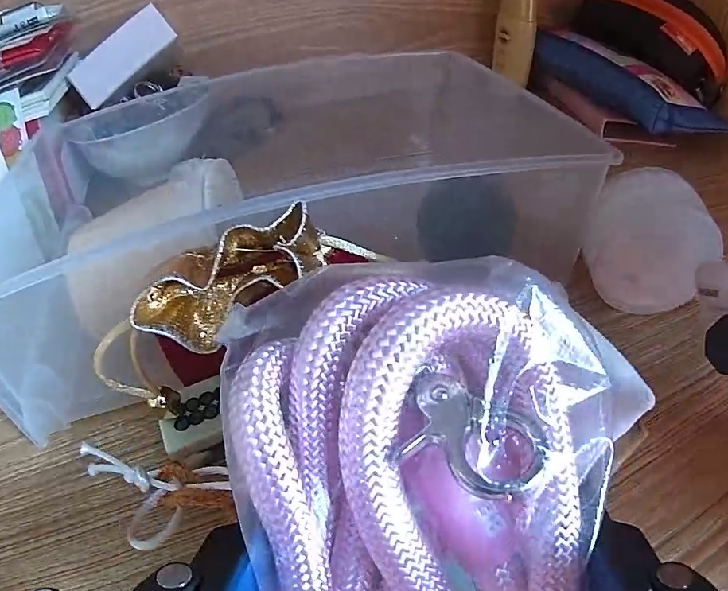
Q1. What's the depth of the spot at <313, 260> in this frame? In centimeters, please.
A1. The camera is 12.2 cm from the spot at <313, 260>.

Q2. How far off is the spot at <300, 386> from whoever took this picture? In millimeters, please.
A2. Approximately 88 mm.

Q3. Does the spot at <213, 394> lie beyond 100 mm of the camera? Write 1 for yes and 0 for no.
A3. 1

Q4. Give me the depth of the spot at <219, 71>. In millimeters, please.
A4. Approximately 356 mm.

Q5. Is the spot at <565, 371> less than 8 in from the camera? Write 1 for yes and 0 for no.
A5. 1

